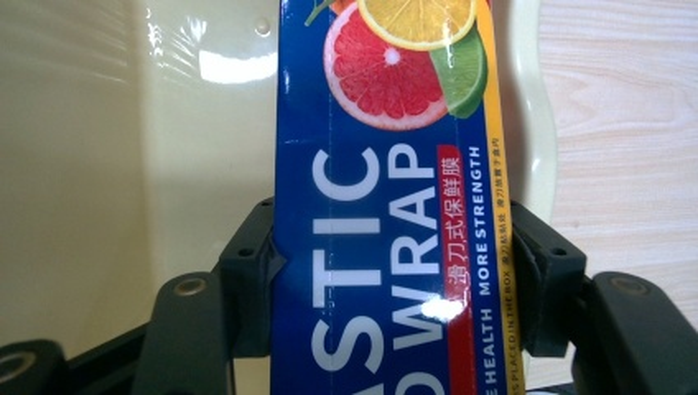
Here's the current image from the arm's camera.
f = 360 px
Prompt: In this picture, how far from the camera is the blue plastic wrap box at column 387, row 204?
(A) 2.6 cm
(B) 7.9 cm
(C) 5.5 cm
(D) 3.8 cm
Response: (B) 7.9 cm

Prompt: Do you think the point at column 249, row 55 or the point at column 366, row 102 is closer to the camera?
(A) the point at column 366, row 102
(B) the point at column 249, row 55
Response: (A) the point at column 366, row 102

Prompt: I'm wondering how far the point at column 366, row 102 is from the blue plastic wrap box at column 387, row 204.
(A) 2.4 cm
(B) 1.4 cm
Response: (A) 2.4 cm

Prompt: Tell me how far into the scene the point at column 348, row 102 sits, measured from the camera.
(A) 13.3 cm
(B) 8.2 cm
Response: (B) 8.2 cm

Prompt: Let me know whether the point at column 641, row 60 is farther from the camera than 14 cm.
(A) No
(B) Yes
Response: (B) Yes

Prompt: Give me the range from the camera to the point at column 122, row 135.
(A) 33.3 cm
(B) 18.7 cm
(C) 59.5 cm
Response: (B) 18.7 cm

Prompt: Is the point at column 626, row 130 or is the point at column 259, row 130 the farther one from the camera?
(A) the point at column 259, row 130
(B) the point at column 626, row 130
Response: (B) the point at column 626, row 130

